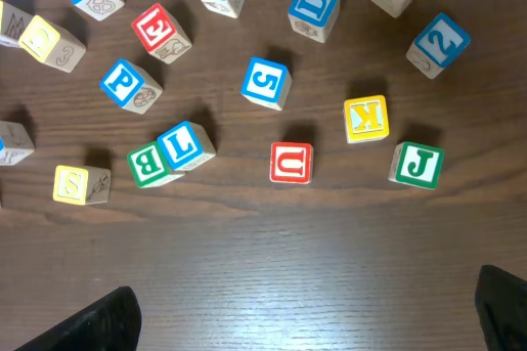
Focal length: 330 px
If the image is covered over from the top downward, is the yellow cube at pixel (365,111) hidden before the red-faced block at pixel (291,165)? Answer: Yes.
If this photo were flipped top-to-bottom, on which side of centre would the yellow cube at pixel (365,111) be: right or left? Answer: Right.
